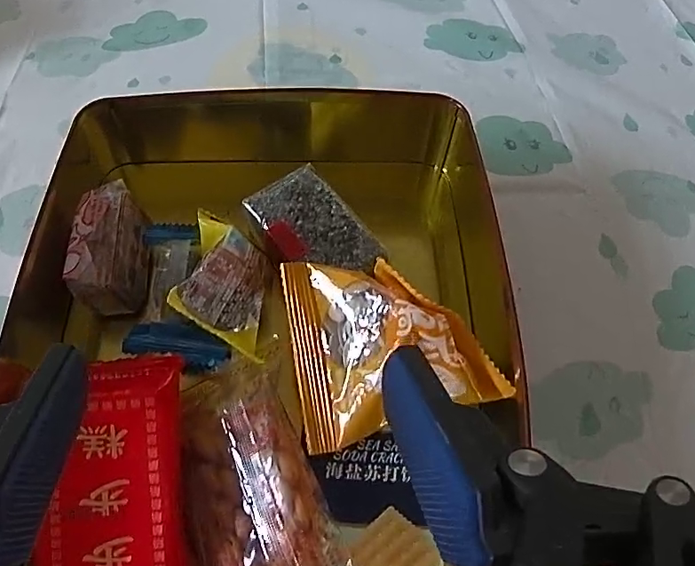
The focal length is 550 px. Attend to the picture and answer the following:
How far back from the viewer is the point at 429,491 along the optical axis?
3.69 inches

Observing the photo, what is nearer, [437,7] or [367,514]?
[367,514]

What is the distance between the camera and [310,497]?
0.552 ft

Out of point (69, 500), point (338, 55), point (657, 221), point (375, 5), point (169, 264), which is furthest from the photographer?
point (375, 5)

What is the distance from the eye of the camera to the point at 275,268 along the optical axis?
22.9cm

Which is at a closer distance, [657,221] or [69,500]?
[69,500]

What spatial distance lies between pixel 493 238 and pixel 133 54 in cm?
25.1

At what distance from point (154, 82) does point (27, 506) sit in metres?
0.28

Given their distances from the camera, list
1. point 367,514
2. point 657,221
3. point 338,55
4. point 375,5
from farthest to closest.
point 375,5, point 338,55, point 657,221, point 367,514

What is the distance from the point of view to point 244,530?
162mm

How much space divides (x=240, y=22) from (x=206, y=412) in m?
0.26

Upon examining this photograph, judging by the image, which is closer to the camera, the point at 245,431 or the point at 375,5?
the point at 245,431

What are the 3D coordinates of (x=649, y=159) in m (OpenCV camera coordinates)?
(0.186, -0.066, 0.290)

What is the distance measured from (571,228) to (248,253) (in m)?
0.16

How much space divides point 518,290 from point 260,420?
0.13 m

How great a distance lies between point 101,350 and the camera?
21.5cm

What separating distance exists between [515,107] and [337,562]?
25.6 cm

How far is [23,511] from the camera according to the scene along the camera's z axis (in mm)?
69

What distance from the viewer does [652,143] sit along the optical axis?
297mm

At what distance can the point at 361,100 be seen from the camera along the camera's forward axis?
0.23 metres

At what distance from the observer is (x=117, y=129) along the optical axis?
0.755ft

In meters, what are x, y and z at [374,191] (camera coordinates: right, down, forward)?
(0.013, -0.044, 0.264)

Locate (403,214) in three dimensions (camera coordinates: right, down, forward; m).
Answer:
(0.027, -0.032, 0.259)
